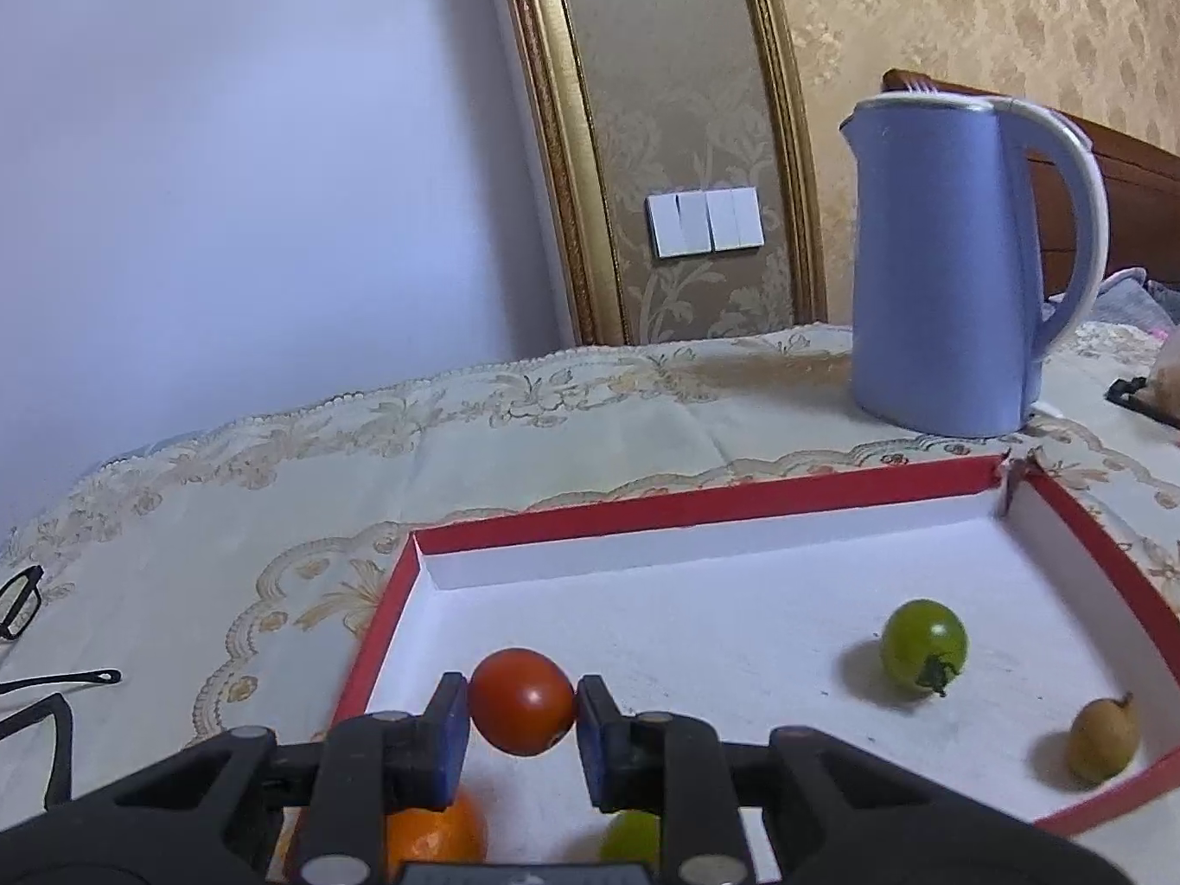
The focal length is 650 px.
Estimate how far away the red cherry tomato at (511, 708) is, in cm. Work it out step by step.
Physical size ≈ 2.3 cm
Opposite edges: (484, 737), (556, 664)
Apparent size = sqrt((556 - 484)^2 + (737 - 664)^2) = 103 px
Depth = focal length * physical size / apparent size = 650 * 2.3 / 103 = 14.5 cm
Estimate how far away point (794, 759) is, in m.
0.083
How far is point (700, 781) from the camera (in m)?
0.080
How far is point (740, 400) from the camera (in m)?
0.476
